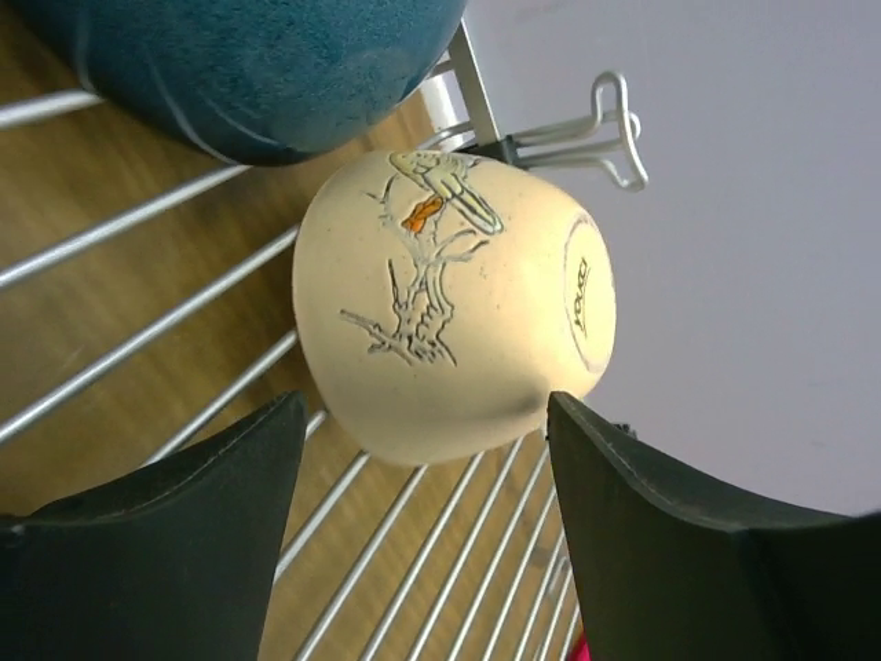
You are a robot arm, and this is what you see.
Suppose a toy car drives from the dark teal bowl @ column 255, row 81 straight to the photo's right side. Does it have to cross the middle of the photo? Yes.
Which way does the dark teal bowl @ column 255, row 81 travel if it's shoved inward, toward the photo's middle, right or left? Right.
